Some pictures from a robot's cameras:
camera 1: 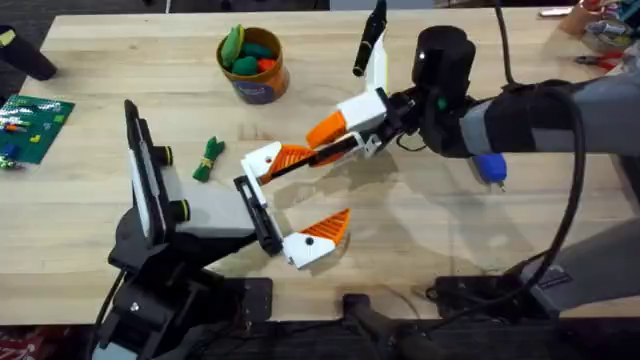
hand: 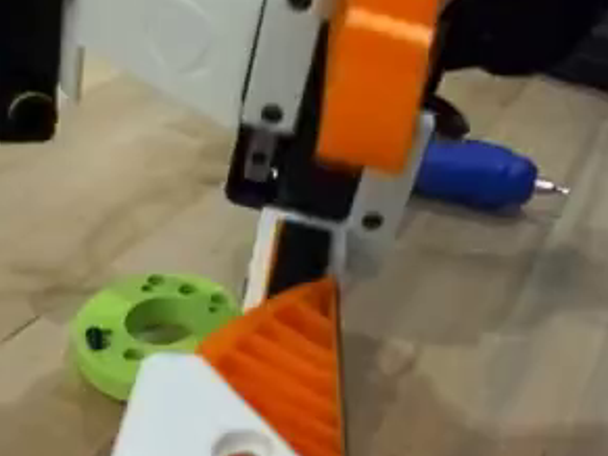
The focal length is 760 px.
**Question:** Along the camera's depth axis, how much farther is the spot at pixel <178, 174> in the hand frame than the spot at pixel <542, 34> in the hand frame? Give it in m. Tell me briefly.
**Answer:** Approximately 0.268 m.

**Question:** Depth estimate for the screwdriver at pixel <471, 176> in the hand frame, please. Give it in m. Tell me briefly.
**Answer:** 0.544 m from the camera.

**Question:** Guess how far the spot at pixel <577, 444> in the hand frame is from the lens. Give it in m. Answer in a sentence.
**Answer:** I'd estimate 0.376 m.

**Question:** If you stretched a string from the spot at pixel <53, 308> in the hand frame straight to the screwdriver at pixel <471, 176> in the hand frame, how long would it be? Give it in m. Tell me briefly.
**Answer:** Around 0.295 m.

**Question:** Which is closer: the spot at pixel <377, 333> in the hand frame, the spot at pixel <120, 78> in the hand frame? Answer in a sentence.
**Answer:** The spot at pixel <377, 333> in the hand frame is nearer.

